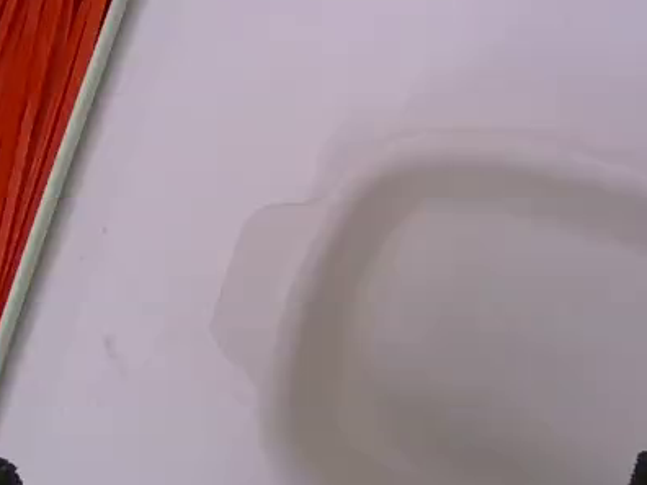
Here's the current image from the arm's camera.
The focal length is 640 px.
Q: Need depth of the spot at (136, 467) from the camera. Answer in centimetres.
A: 26 cm.
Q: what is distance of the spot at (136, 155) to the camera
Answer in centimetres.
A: 28 cm.
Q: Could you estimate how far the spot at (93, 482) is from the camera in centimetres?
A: 26 cm.
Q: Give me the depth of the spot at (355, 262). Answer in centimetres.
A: 24 cm.
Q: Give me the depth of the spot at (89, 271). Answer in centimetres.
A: 28 cm.
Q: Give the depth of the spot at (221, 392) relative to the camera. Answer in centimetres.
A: 26 cm.
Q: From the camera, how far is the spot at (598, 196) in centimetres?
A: 22 cm.
